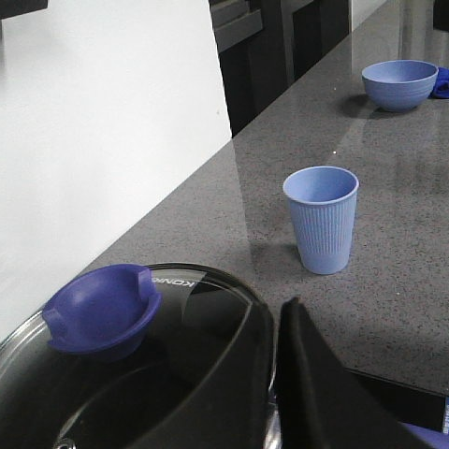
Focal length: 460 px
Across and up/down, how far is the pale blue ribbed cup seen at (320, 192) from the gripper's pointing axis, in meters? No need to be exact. 0.06 m right / 0.10 m down
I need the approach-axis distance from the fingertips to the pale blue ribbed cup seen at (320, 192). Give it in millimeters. 416 mm
